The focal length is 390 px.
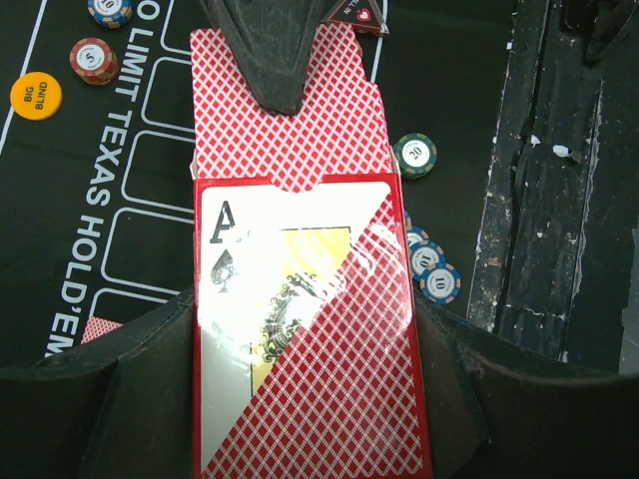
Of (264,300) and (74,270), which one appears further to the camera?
(74,270)

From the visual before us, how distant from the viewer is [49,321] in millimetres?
362

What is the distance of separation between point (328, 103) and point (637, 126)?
17.03 inches

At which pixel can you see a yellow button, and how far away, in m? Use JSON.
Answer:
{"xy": [36, 95], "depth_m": 0.381}

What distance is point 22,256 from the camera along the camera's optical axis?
367mm

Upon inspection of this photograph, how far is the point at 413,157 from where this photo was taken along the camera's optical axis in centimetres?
36.9

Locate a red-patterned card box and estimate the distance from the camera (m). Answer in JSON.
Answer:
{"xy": [300, 328], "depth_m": 0.110}

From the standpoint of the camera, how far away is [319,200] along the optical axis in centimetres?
12.0

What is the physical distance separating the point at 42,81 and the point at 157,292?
0.24 meters

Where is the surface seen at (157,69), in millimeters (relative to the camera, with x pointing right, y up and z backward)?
(-156, 174, -390)

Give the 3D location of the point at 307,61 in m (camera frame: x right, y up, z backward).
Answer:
(-0.002, 0.061, -0.130)

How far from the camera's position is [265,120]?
13.0 centimetres

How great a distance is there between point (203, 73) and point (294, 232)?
6.8cm

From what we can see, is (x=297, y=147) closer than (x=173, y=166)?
Yes

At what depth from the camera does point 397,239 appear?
118 millimetres

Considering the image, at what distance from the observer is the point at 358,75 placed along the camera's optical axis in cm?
13.8

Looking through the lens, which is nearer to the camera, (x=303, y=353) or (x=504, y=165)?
(x=303, y=353)

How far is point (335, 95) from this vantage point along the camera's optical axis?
13.5 centimetres

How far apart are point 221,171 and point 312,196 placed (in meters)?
0.03
